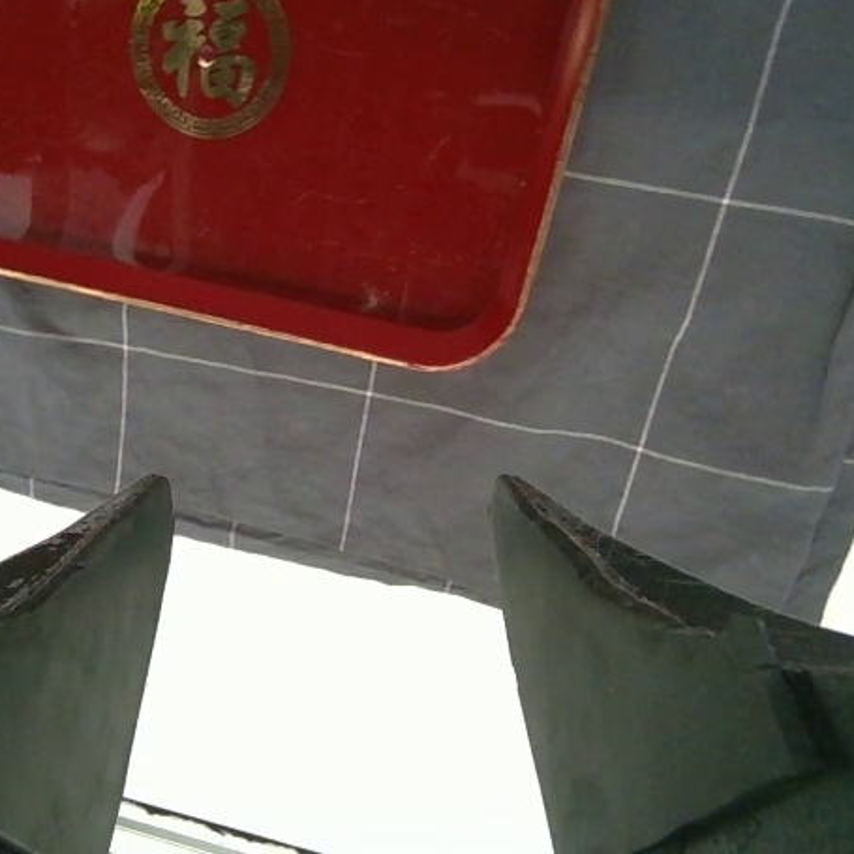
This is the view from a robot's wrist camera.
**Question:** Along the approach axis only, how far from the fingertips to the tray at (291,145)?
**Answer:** Around 0.141 m

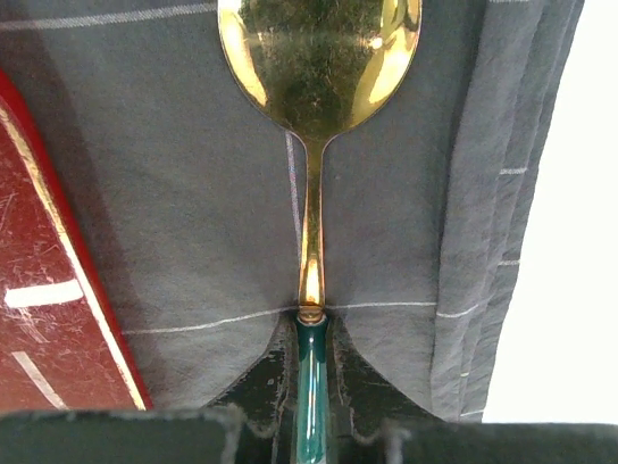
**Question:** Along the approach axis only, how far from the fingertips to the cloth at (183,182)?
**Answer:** Around 0.007 m

